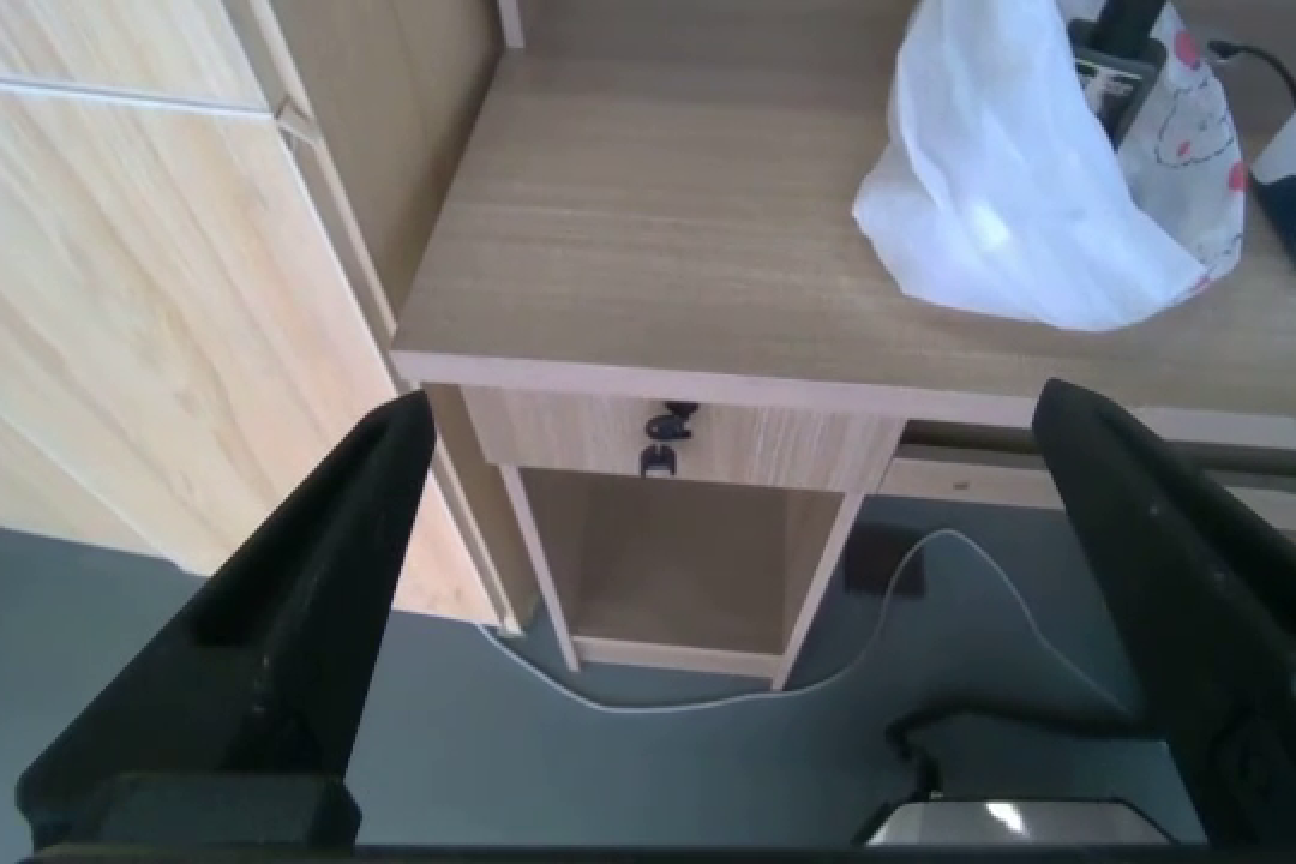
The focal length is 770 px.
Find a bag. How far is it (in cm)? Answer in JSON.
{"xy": [1028, 226], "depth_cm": 41.8}
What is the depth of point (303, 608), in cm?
8.5
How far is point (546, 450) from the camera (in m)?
0.539
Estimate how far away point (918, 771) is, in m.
0.971
